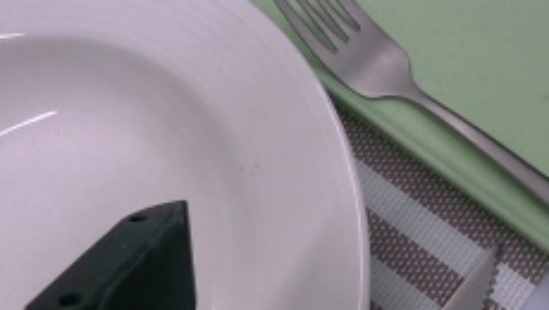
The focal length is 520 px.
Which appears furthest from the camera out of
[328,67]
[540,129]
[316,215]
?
[328,67]

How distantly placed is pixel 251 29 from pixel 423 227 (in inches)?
3.15

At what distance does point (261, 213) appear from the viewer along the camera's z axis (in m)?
0.145

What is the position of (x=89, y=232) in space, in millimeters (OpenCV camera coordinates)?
(-60, 26, 177)

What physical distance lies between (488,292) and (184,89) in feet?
0.365

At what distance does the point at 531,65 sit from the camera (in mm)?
167

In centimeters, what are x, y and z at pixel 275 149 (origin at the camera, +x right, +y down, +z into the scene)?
(0.1, -0.2, 14.6)

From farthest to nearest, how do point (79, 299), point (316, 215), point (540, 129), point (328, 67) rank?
point (328, 67) → point (540, 129) → point (316, 215) → point (79, 299)

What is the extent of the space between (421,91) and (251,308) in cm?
8.9

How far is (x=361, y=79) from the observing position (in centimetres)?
17.7

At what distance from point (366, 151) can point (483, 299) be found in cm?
6.1

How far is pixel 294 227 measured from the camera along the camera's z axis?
13.8 centimetres

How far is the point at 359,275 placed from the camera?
124 mm

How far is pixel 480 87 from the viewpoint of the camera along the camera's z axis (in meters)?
0.168

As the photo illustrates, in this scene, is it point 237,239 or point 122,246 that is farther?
point 237,239

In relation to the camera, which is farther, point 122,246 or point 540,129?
point 540,129

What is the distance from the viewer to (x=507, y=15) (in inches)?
6.92

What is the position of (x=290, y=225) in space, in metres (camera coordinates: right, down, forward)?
(0.004, 0.019, 0.139)

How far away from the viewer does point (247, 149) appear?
0.495 feet

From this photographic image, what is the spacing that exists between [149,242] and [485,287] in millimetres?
108

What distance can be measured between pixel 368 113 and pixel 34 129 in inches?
4.56

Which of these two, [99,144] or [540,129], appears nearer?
[540,129]

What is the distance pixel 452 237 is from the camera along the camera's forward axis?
156mm
